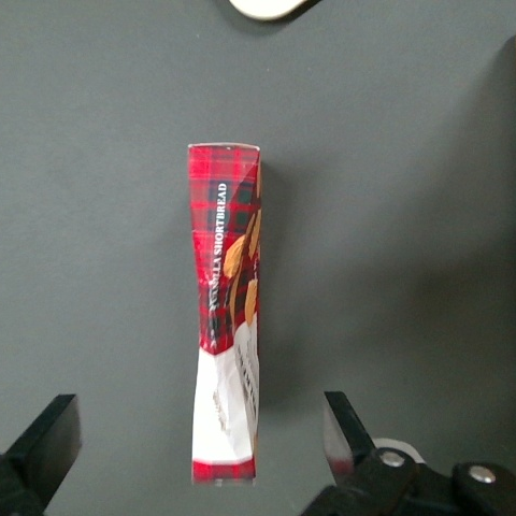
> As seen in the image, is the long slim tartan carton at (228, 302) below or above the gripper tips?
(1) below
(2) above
2
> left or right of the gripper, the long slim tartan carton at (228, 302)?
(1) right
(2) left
1
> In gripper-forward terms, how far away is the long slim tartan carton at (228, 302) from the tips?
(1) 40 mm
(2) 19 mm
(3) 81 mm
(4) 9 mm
3
